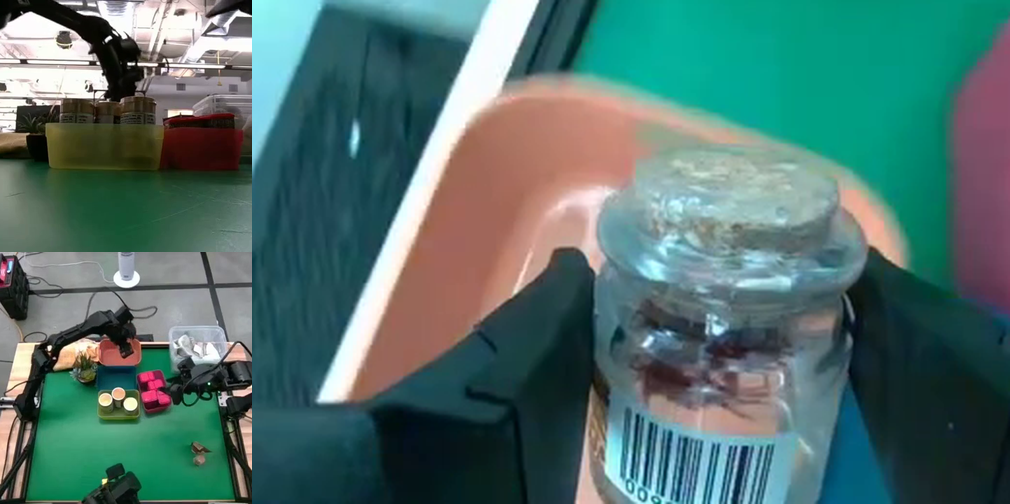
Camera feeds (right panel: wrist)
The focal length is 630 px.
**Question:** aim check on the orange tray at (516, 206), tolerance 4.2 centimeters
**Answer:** no

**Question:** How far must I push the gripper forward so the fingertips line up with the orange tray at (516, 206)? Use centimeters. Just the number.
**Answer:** 14.9

